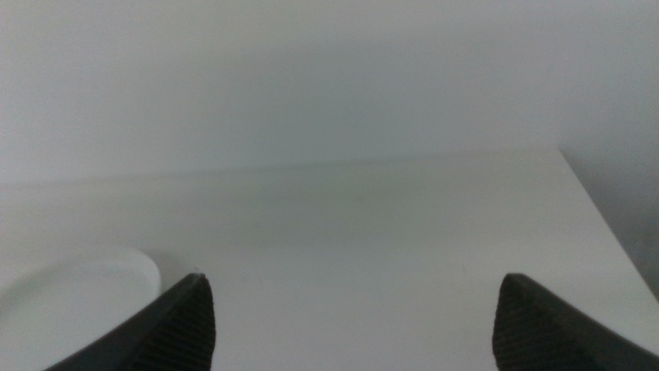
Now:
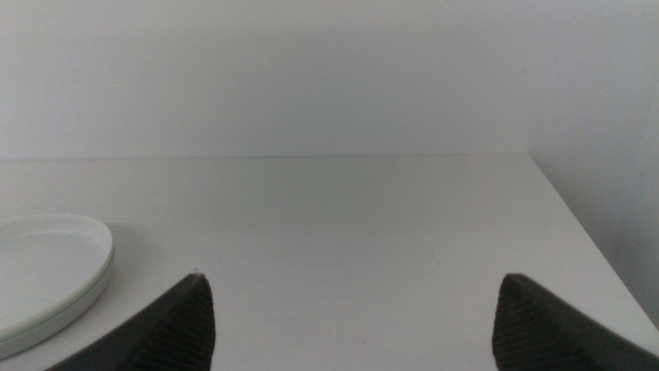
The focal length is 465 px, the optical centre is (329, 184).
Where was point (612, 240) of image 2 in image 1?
[646, 220]
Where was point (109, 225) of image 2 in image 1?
[152, 250]
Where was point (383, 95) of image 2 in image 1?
[406, 95]
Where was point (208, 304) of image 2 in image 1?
on the gripper
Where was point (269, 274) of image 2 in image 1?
[307, 298]
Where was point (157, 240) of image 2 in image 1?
[198, 265]
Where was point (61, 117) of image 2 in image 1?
[93, 139]
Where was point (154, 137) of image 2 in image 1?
[184, 151]
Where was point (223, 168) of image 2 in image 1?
[253, 179]
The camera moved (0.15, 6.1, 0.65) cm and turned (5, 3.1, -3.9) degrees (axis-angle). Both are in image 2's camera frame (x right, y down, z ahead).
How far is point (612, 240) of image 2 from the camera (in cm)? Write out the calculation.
Same point in image 1: (646, 220)
Lens distortion: small
Corrected for the turn = (646, 220) rotated by (-5, -3.1, 3.9) degrees = (610, 280)
Disparity in y = 280 - 240 = 40 px
Pixels from centre = 280 - 184 = 96 px
Depth = (focal length × move down - pixels from centre × move ahead) / disparity = (465 × 6.1 - 96 × 0.65) / 40 = (2836.5 - 62.4) / 40 = 2774.1 / 40 = 69.4 cm
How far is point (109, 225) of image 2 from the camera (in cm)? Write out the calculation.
Same point in image 1: (152, 250)
Lens distortion: small
Corrected for the turn = (152, 250) rotated by (-5, -3.1, 3.9) degrees = (114, 280)
Disparity in y = 280 - 225 = 55 px
Pixels from centre = 280 - 184 = 96 px
Depth = (focal length × move down - pixels from centre × move ahead) / disparity = (465 × 6.1 - 96 × 0.65) / 55 = (2836.5 - 62.4) / 55 = 2774.1 / 55 = 50.4 cm
